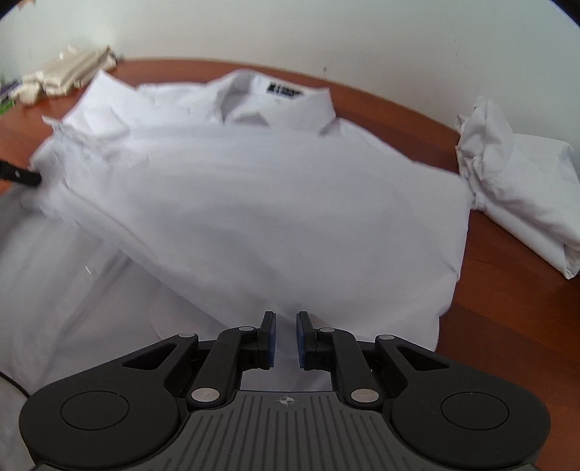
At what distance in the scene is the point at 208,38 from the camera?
1.355ft

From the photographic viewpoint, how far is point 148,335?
16.2 cm

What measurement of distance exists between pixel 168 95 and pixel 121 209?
0.781ft

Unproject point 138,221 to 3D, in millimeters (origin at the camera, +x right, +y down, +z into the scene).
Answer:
(-118, -24, 193)

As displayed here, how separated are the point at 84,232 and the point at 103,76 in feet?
0.90

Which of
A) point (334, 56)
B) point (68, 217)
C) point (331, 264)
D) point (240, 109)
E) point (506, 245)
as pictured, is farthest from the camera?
point (334, 56)

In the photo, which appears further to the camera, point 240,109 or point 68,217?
point 240,109

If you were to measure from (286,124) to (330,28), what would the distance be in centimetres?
26.2

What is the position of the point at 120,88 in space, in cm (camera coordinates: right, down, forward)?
(-23.5, -23.2, 27.9)

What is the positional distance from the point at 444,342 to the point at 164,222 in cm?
24.0

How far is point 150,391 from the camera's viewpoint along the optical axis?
0.173 ft

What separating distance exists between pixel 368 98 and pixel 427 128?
0.11 meters

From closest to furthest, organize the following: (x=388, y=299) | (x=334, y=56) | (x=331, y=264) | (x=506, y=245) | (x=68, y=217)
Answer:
(x=388, y=299) < (x=331, y=264) < (x=68, y=217) < (x=506, y=245) < (x=334, y=56)

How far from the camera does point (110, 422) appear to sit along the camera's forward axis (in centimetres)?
4.0

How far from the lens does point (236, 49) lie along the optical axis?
421mm

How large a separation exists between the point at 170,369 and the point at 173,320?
0.385 ft

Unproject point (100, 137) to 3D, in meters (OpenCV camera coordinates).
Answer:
(-0.230, -0.142, 0.255)

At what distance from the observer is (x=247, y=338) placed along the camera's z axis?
92mm

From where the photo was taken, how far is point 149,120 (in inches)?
10.72

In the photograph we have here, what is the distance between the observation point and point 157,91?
0.33 m

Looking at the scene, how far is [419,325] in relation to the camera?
13.9 cm

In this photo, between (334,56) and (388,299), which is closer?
(388,299)

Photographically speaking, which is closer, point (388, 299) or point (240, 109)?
point (388, 299)
